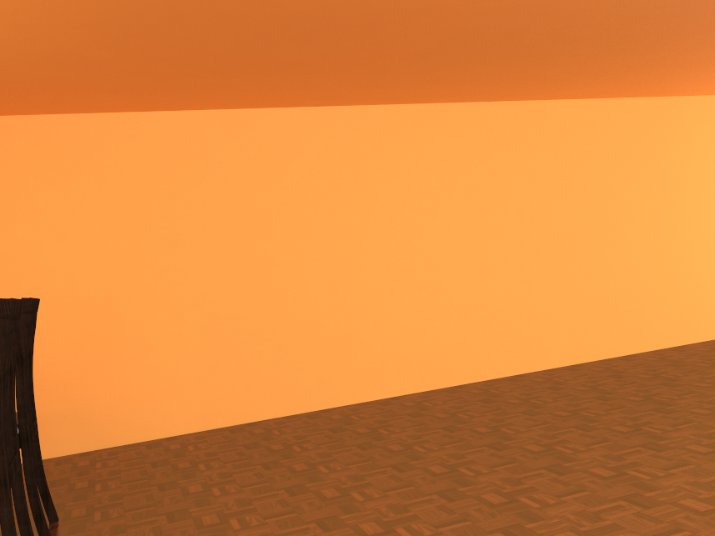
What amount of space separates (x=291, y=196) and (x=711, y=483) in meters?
2.64

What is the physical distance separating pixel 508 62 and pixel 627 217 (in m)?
1.75

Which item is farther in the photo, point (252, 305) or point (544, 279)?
point (544, 279)

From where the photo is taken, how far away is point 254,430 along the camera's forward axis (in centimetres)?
382

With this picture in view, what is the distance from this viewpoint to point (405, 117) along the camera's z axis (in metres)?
4.41

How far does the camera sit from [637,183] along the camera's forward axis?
495 centimetres

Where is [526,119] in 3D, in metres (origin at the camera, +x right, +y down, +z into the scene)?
(1.07, -0.94, 4.68)

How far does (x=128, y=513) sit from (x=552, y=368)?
2.91 m

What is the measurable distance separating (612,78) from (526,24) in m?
1.45

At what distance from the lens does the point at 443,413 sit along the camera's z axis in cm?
369

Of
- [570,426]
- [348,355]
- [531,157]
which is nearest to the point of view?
[570,426]

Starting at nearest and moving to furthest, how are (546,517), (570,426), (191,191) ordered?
(546,517) → (570,426) → (191,191)

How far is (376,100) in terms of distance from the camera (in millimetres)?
4232

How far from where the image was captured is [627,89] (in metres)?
4.68

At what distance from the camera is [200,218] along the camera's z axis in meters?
4.00

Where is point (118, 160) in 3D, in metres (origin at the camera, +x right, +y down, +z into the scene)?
(-1.24, -0.56, 3.87)

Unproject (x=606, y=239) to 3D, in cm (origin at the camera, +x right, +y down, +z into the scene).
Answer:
(165, -19, 485)

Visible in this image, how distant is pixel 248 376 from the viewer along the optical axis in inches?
160

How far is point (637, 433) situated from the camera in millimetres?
2909

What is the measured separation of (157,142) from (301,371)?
1.46m

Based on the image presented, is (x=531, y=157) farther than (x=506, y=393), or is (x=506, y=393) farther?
(x=531, y=157)

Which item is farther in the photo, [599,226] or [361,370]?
[599,226]

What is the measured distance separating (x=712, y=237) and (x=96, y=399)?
13.6ft
